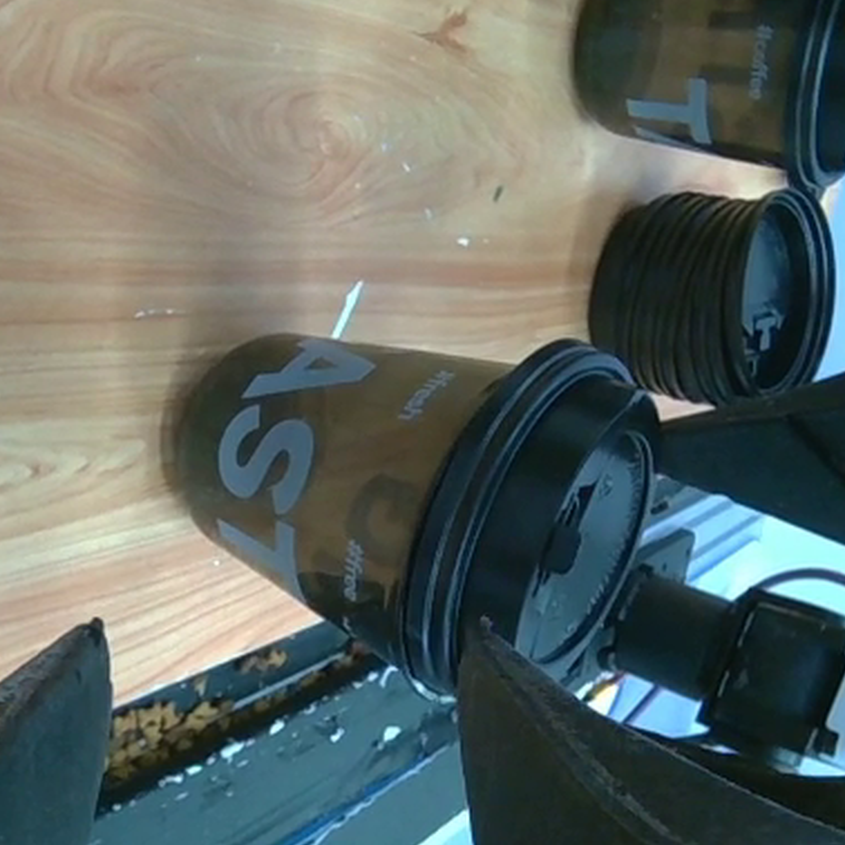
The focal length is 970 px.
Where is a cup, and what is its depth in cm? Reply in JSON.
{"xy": [416, 479], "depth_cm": 20.7}
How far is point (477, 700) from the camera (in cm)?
12.9
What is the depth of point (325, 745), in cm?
39.3
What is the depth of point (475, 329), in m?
0.377
